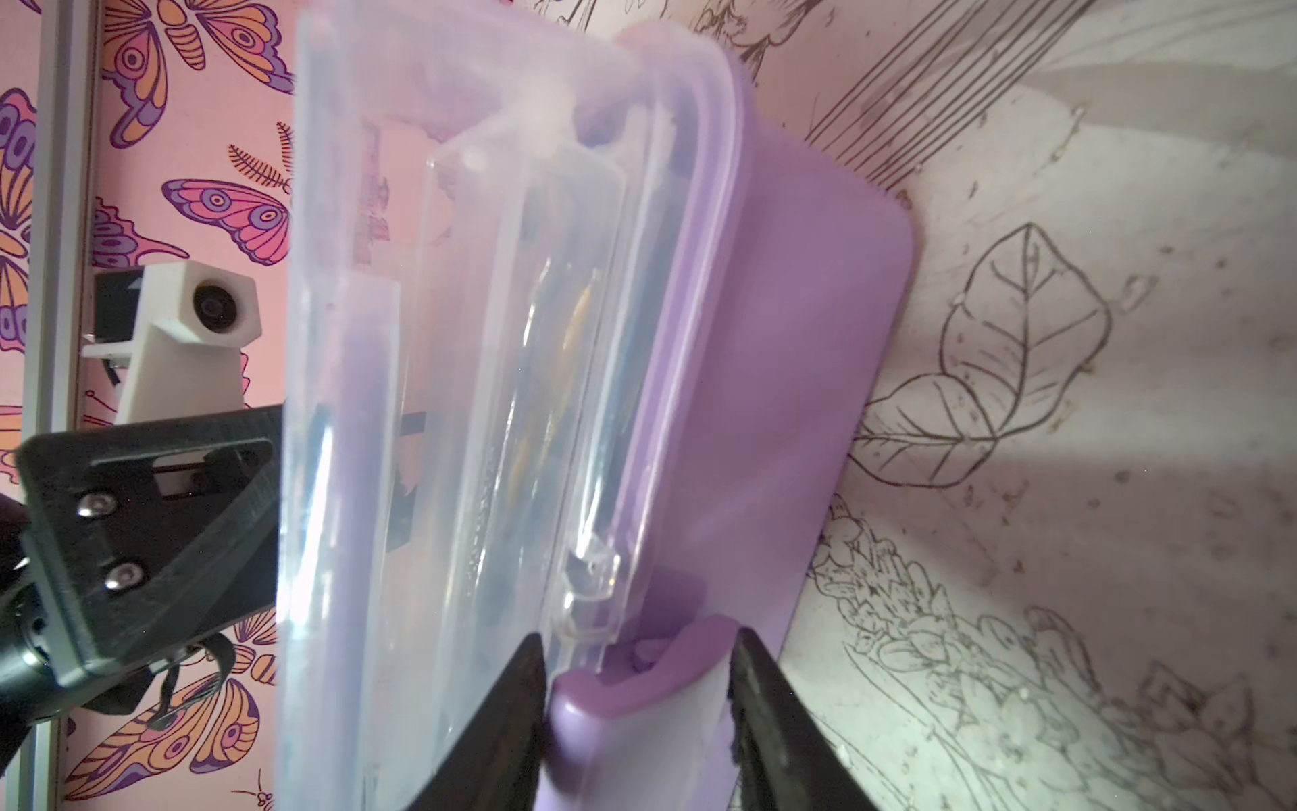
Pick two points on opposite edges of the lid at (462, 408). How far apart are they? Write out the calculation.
True size: about 6.6 cm
Edge pixels: (286, 402), (675, 417)
Size in the image = sqrt((675 - 286)^2 + (417 - 402)^2) = 389 px
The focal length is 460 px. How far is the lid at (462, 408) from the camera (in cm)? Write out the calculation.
Distance = focal length * true size / size in the image = 460 * 6.6 / 389 = 7.8 cm
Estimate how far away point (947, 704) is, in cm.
10.5
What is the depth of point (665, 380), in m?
0.080
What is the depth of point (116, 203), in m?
0.467
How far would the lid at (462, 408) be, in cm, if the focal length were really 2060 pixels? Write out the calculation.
Distance = focal length * true size / size in the image = 2060 * 6.6 / 389 = 35.0 cm
